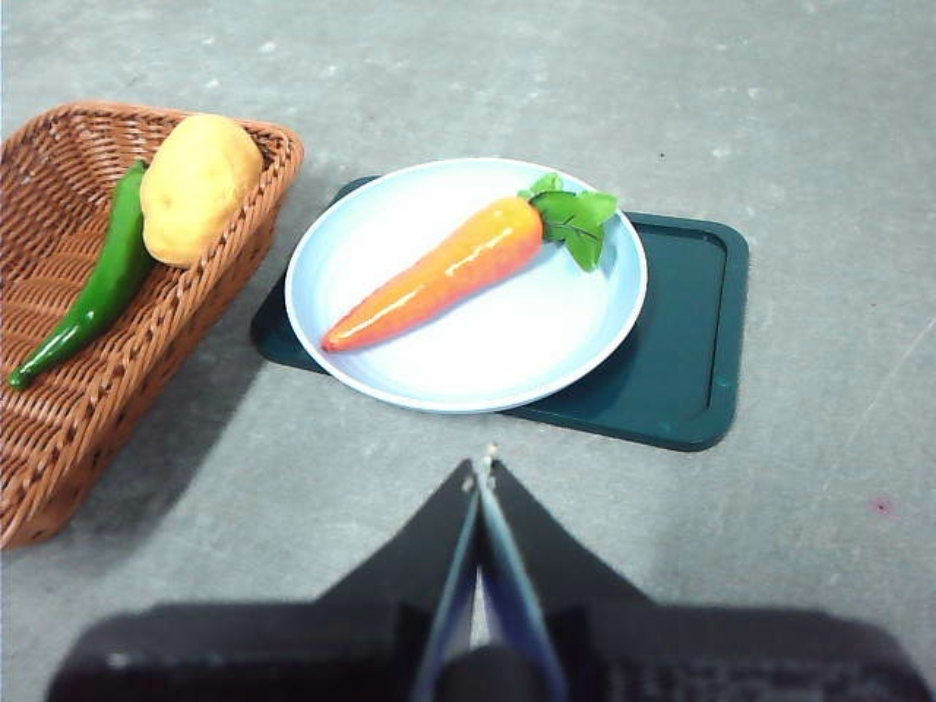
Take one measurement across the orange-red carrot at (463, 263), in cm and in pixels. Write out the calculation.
Real span ~ 13.5 cm
Edge pixels: (333, 350), (539, 213)
Apparent span = sqrt((539 - 333)**2 + (350 - 213)**2) = 247 px
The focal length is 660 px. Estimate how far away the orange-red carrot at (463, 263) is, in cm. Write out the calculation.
Distance = focal length * real span / apparent span = 660 * 13.5 / 247 = 36.1 cm
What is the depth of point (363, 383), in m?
0.31
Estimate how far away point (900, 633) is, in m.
0.26
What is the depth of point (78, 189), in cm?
42.9
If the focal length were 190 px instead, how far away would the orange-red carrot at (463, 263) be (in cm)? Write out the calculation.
Distance = focal length * real span / apparent span = 190 * 13.5 / 247 = 10.4 cm
